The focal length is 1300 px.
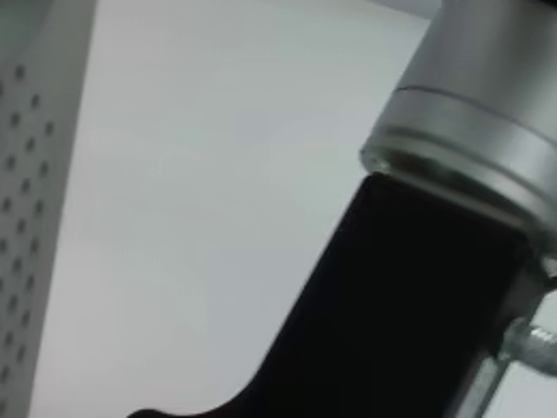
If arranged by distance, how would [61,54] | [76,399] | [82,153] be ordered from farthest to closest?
[82,153]
[76,399]
[61,54]

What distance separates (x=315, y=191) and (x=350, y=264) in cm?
29.7

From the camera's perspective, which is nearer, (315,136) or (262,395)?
(262,395)

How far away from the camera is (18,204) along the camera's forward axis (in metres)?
0.286

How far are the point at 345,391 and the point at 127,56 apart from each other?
40.9 cm

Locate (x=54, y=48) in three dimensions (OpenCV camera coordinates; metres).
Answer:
(-0.047, -0.034, 0.278)

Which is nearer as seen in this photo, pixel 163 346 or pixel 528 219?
pixel 528 219

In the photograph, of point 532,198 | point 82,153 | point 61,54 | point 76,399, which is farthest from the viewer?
point 82,153

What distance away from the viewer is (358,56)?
688mm

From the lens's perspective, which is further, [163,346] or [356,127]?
[356,127]

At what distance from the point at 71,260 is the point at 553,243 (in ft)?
0.831

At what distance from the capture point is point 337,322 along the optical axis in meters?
0.246

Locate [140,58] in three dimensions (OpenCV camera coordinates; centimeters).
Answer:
(-6.6, -7.2, 62.8)

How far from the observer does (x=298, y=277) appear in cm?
48.2

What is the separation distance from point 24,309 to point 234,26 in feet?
1.305

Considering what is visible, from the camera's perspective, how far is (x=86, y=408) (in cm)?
39.6

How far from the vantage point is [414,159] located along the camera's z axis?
24.6 cm

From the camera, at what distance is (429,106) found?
24.8cm

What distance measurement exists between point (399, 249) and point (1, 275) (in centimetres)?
9.3

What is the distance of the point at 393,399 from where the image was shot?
239 mm

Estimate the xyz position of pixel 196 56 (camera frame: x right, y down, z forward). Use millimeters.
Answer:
(-40, -75, 644)

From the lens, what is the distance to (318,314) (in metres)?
0.247

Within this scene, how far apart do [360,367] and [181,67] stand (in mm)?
404
